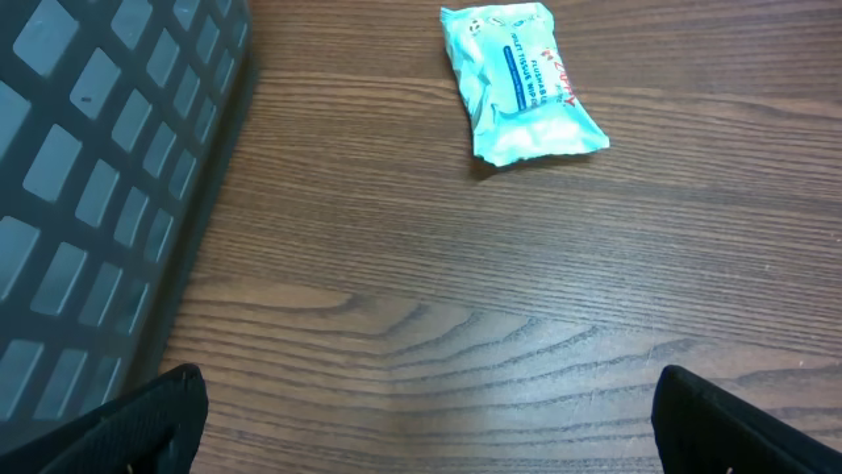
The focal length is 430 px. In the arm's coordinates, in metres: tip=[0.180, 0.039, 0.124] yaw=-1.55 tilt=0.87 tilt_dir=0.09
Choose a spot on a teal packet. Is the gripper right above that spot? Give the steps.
Teal packet: pixel (530, 119)
Spot straight below the gripper: (441, 409)
Offset right in the picture ≈ 0.054 m
Offset up in the picture ≈ 0.157 m
Picture right, in the arm's axes = (cos(yaw), sin(yaw)) = (cos(-1.55), sin(-1.55)) = (0.021, -1.000)
Picture up, in the arm's axes = (-sin(yaw), cos(yaw)) = (1.000, 0.021)
Move = offset right · picture right + offset up · picture up = 0.054 · (0.021, -1.000) + 0.157 · (1.000, 0.021) = (0.158, -0.051) m
New position = tip + move = (0.180, 0.039) + (0.158, -0.051) = (0.338, -0.012) m
Length of the move = √(0.158² + (-0.051)²) = 0.166 m
Lined up (within 0.02 m)? 0.166 ≥ 0.02, so no
